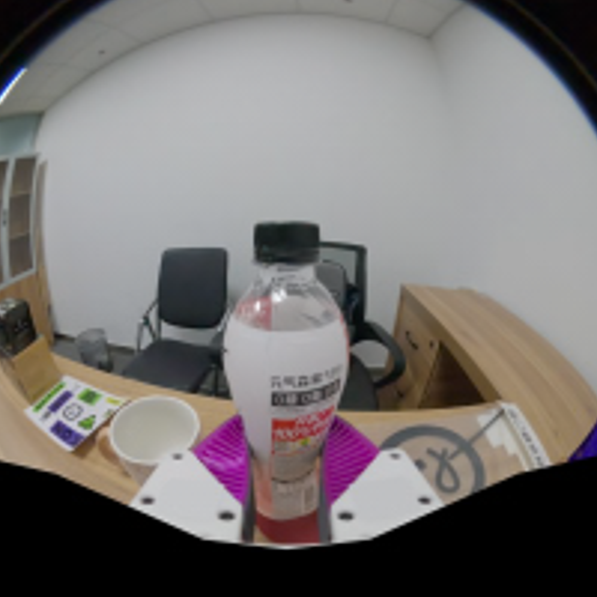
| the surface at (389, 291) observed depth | 1.41 m |
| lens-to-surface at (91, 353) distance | 1.32 m |
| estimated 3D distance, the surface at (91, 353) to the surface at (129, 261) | 0.70 m |
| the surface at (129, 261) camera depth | 1.44 m |
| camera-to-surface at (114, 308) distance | 1.55 m |
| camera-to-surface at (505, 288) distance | 0.86 m |
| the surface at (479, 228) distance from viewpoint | 1.06 m |
